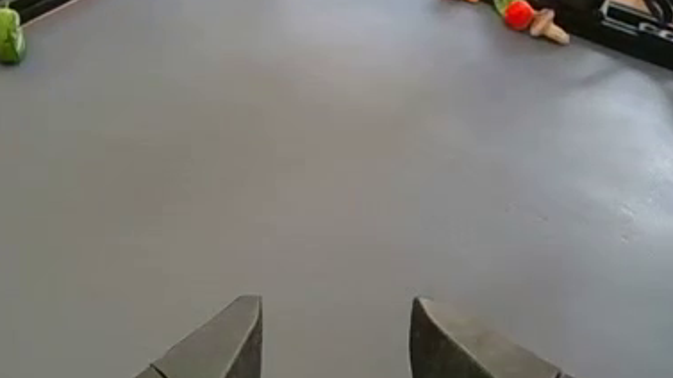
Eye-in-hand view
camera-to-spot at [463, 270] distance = 0.323 m
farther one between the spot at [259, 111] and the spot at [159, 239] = the spot at [259, 111]
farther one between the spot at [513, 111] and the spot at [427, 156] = the spot at [513, 111]
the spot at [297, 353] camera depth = 0.260 m
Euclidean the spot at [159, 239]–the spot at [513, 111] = 0.293 m
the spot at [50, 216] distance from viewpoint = 0.284 m
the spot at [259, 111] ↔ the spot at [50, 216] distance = 0.156 m
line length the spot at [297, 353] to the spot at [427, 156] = 0.182 m
